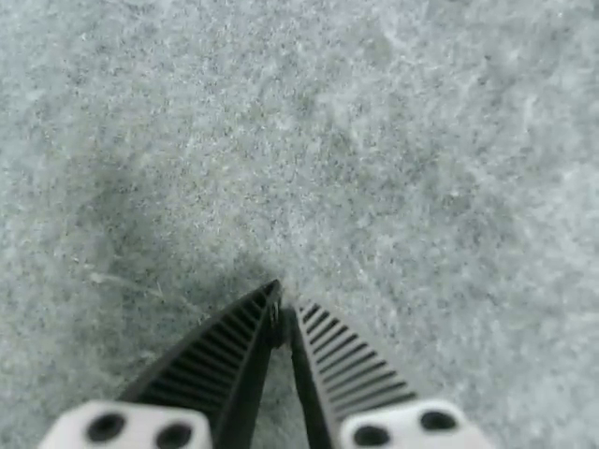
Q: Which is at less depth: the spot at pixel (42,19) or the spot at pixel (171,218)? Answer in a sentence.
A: Looking at the spot at pixel (42,19) and the spot at pixel (171,218), the camera sits closer to the spot at pixel (171,218).
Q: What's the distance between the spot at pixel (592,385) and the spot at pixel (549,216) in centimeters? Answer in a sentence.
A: The direct distance between the spot at pixel (592,385) and the spot at pixel (549,216) works out to 4.7cm.
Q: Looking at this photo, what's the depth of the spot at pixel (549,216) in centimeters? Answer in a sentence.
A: The spot at pixel (549,216) has a depth from the camera of 11.9cm.
